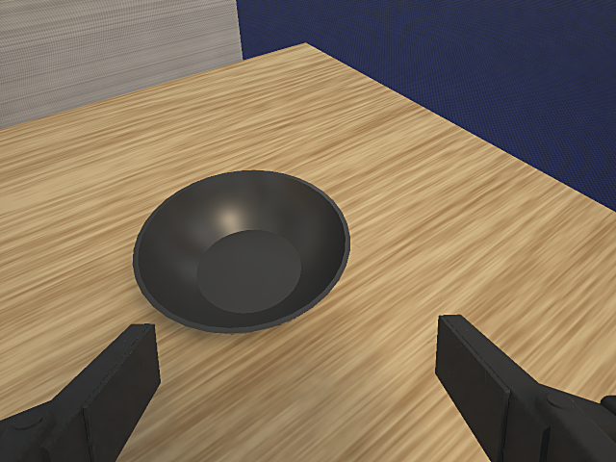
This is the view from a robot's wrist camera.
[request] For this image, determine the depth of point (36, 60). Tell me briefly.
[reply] Estimated at 53.3 centimetres.
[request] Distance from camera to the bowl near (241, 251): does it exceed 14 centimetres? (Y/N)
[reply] Y
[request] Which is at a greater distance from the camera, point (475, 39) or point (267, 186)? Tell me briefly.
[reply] I'd go with point (475, 39).
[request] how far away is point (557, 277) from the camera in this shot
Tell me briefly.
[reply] The camera is 25.6 centimetres from point (557, 277).
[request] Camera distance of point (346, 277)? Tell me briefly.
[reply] Point (346, 277) sits about 25.4 centimetres away.
